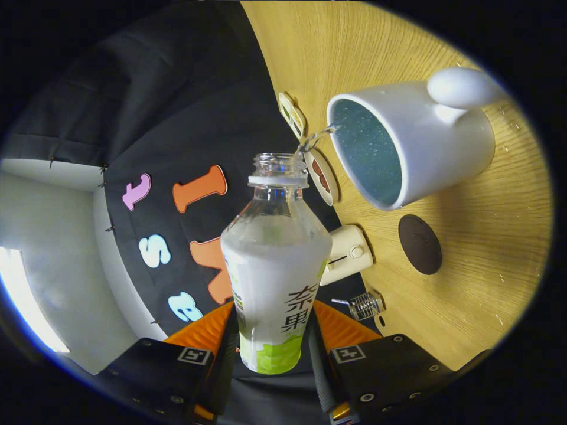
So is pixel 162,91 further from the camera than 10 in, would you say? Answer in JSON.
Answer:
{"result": true}
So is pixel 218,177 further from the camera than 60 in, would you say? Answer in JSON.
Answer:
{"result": false}
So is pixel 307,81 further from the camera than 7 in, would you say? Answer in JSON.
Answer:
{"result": true}
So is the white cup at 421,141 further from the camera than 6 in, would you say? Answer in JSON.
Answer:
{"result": false}
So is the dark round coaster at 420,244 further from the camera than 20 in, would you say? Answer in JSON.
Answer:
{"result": false}
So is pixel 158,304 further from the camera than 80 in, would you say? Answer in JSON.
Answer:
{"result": false}
